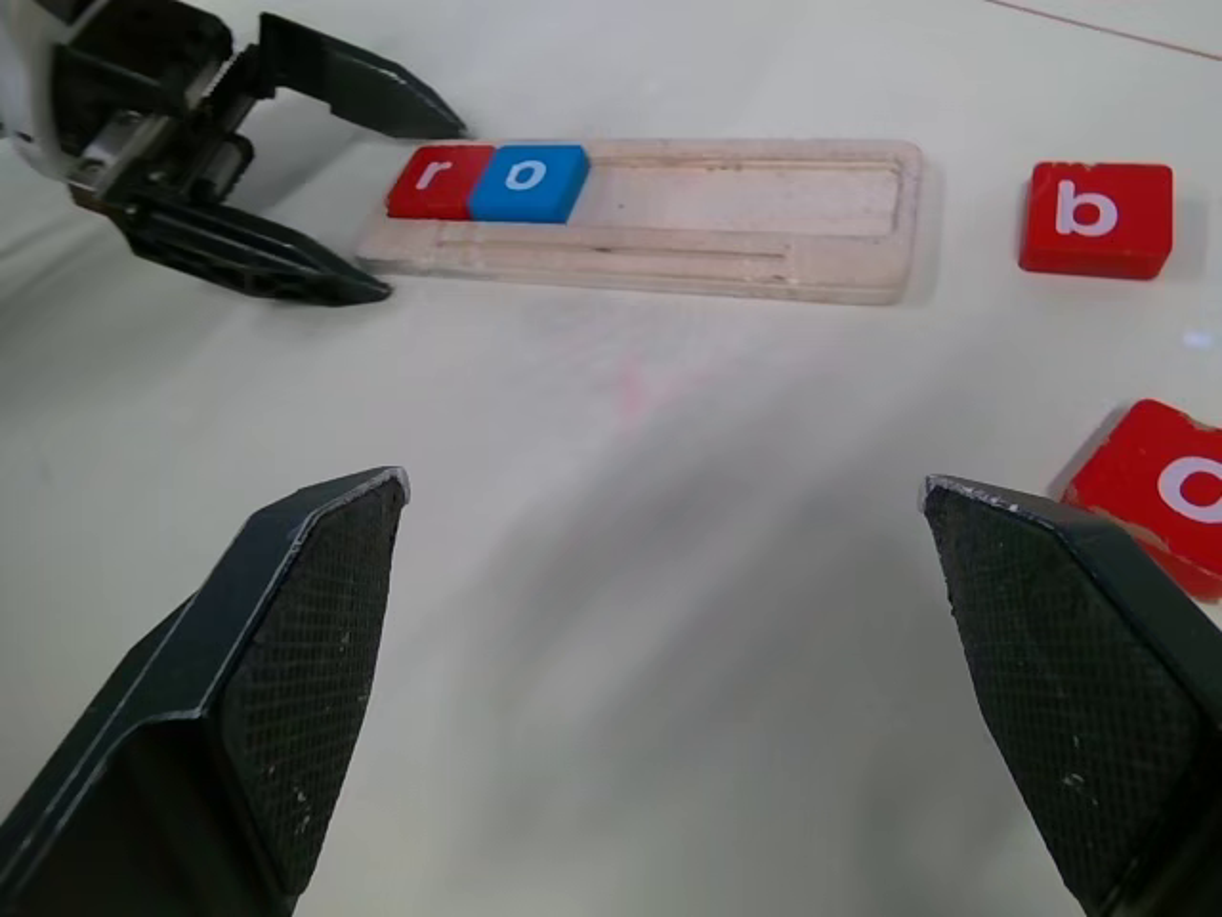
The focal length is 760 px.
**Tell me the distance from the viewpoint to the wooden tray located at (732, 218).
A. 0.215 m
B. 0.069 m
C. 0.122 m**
A

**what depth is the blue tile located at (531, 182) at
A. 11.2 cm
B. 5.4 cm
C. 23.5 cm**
C

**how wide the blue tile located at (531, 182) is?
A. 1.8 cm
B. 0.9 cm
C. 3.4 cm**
C

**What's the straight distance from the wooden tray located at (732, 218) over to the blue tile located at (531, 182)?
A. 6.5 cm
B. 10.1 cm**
A

